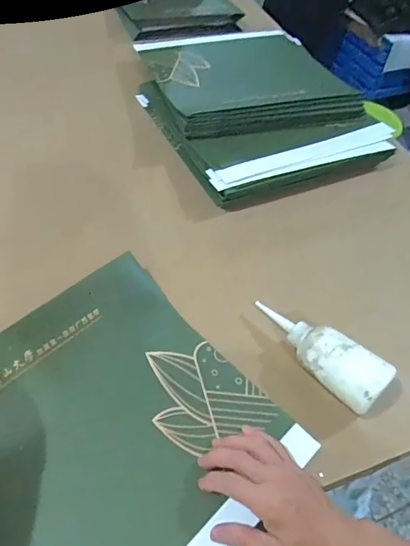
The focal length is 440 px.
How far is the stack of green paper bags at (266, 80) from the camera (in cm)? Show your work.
Endpoints: (172, 114), (356, 90)
Actual size ≈ 33.8 cm
Apparent size = √((356 − 172)² + (114 − 90)²) = 186 px
Distance = focal length × actual size / apparent size = 440 × 33.8 / 186 = 80.0 cm
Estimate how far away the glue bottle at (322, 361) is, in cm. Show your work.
Endpoints: (255, 301), (377, 397)
Actual size ≈ 17.5 cm
Apparent size = √((377 − 255)² + (397 − 301)²) = 155 px
Distance = focal length × actual size / apparent size = 440 × 17.5 / 155 = 49.7 cm
